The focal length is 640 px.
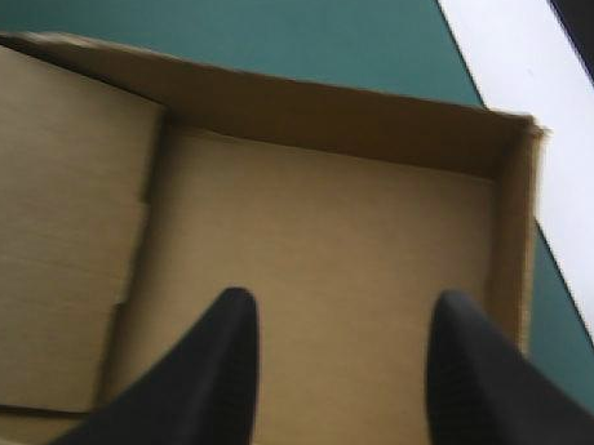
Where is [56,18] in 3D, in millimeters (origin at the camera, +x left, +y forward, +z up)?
(181, 483, 154)

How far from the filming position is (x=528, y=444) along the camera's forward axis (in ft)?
0.240

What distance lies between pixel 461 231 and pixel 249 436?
29.2cm

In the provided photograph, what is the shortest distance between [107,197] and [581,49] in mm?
318

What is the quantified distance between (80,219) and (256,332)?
26.9 centimetres

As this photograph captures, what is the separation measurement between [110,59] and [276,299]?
0.562 ft

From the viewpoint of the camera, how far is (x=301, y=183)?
0.414 meters

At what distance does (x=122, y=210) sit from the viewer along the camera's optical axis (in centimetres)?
38.2

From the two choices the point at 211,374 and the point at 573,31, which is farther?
the point at 573,31

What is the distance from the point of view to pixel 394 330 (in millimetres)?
383

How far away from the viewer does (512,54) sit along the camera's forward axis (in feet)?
1.381

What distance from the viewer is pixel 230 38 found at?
0.455 metres

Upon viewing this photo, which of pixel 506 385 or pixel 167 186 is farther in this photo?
pixel 167 186

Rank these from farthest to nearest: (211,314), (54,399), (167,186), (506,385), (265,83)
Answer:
(167,186)
(54,399)
(265,83)
(211,314)
(506,385)

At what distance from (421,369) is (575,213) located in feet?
0.448

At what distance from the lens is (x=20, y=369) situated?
342 millimetres

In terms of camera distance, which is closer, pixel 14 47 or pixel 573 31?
pixel 14 47

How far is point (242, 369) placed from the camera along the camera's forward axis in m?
0.106

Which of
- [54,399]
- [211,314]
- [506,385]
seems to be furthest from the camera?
[54,399]

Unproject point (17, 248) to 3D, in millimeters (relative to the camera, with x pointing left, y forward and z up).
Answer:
(140, 335, -12)

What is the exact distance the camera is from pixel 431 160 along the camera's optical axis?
375mm

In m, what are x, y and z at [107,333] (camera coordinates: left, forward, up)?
(0.108, 0.384, -0.063)

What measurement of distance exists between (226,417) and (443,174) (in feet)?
1.058
